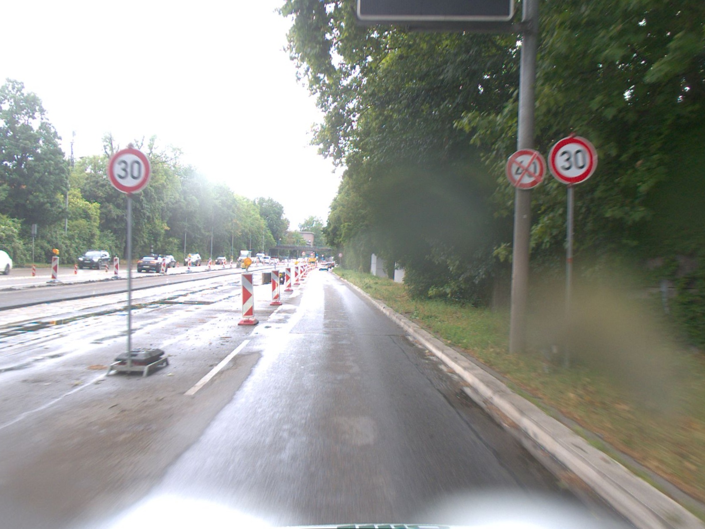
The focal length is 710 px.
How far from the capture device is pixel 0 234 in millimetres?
52371

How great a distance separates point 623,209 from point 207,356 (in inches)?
288

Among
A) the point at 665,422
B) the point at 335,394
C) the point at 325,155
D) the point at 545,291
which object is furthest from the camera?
the point at 325,155

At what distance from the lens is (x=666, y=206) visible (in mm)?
12165

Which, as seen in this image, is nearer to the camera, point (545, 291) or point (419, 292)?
point (545, 291)

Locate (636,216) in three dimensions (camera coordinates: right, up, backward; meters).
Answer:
(4.68, 0.75, -11.69)

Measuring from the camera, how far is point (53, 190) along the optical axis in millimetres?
62435

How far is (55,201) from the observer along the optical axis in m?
59.8

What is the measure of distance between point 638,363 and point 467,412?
3.67m

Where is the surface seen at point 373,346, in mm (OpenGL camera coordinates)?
(403, -1489, -13594)

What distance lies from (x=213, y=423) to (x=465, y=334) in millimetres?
7694

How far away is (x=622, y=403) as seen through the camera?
7.08 m

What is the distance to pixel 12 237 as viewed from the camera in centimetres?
5419

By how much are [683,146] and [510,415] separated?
6.88m

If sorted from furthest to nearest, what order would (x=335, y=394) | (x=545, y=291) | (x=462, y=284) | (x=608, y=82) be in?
(x=462, y=284)
(x=545, y=291)
(x=608, y=82)
(x=335, y=394)

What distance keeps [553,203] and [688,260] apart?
2.43m

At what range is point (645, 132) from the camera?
12.0 meters

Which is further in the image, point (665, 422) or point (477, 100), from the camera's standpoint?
point (477, 100)

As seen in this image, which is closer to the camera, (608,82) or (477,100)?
(608,82)

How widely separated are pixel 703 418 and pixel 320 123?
28171 millimetres

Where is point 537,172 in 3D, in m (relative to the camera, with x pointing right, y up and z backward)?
(2.76, 1.31, -10.58)

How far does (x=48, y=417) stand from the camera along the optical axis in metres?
7.04

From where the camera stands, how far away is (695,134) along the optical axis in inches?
463
